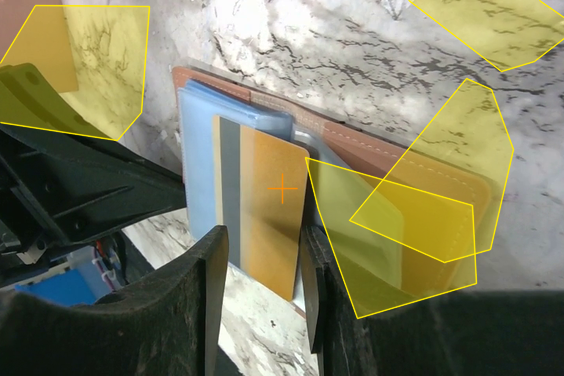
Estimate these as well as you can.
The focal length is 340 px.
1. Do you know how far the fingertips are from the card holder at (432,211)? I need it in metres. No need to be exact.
I estimate 0.07 m.
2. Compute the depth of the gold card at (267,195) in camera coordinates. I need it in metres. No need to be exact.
Depth: 0.16 m.
